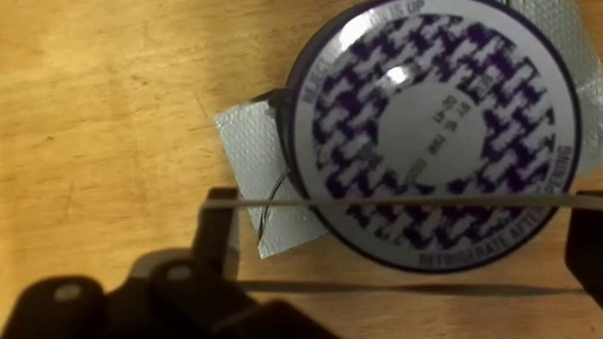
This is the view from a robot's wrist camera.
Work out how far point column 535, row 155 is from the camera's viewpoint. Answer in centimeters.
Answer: 14.2
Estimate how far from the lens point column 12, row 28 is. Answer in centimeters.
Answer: 28.9
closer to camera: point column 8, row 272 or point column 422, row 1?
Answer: point column 422, row 1
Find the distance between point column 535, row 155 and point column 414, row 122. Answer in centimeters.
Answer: 2.8
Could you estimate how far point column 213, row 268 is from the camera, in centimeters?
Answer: 12.2
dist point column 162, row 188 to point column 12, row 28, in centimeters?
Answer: 10.4
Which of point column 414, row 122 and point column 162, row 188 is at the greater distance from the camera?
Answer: point column 162, row 188
